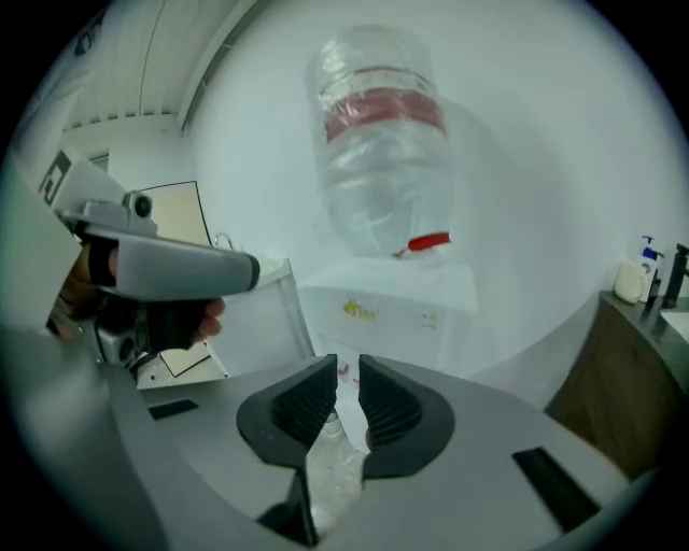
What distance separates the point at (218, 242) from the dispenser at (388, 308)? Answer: 156.3 centimetres
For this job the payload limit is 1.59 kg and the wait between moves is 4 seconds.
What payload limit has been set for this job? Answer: 1.59 kg
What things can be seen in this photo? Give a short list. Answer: Water dispenser, large clear bottle, pump bottles, counter, hand, grippers
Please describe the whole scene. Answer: A white water dispenser with a big upside-down clear bottle on top stands against a white wall. On the left, a hand holds a grey and black hand-held device, and on the right there is a counter with pump bottles on it. The black fingers of the gripper point towards the dispenser from the bottom of the view.
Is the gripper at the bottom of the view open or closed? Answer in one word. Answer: Open
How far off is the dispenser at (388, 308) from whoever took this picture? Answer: 19.6 centimetres
